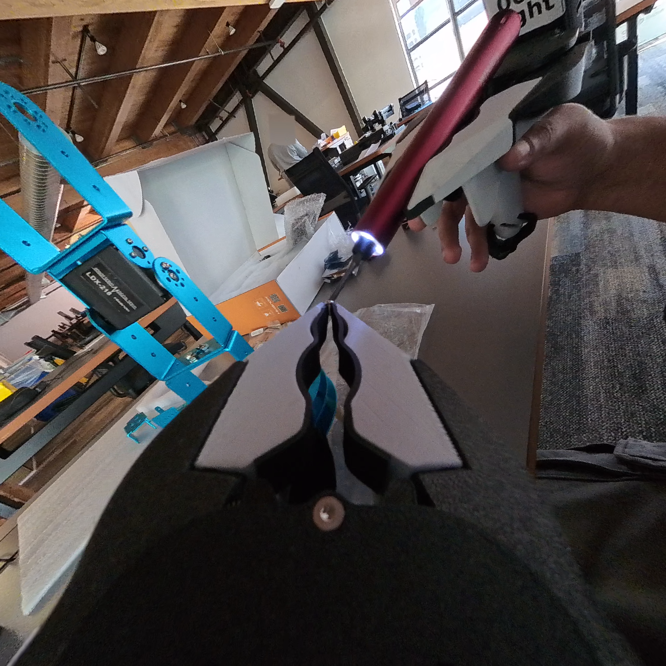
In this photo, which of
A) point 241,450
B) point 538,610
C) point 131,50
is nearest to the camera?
point 538,610

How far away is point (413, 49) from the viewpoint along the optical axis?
4.816 metres

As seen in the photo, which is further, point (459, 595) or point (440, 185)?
point (440, 185)

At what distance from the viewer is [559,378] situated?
96.1 cm

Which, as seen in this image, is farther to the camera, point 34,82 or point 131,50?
point 131,50

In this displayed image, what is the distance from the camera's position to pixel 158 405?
512 mm

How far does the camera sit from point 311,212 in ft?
2.217

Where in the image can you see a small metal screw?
[329, 302]

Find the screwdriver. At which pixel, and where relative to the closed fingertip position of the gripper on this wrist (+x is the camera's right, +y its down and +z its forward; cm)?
[440, 119], offset (5.7, -10.0, -0.3)

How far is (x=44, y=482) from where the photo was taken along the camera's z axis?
8.358 feet

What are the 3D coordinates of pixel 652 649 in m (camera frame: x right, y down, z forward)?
(0.223, 0.221, 0.195)

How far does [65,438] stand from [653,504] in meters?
4.644

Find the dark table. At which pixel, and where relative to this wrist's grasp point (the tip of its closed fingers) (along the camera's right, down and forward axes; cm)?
[468, 324], offset (14.2, 0.6, 14.0)

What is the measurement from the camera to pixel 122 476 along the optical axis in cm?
41.0

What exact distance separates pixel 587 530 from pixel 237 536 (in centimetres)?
33.6

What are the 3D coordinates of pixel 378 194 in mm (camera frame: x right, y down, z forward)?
(24, -72, 146)

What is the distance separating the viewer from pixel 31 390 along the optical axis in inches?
40.32

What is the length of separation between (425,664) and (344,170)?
281.0cm

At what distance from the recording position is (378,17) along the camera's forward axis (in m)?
4.674

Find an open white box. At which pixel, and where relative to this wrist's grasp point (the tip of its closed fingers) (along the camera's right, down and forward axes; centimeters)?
(216, 202), offset (-27.8, -29.7, 51.3)

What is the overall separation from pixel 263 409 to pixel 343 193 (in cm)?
245.7
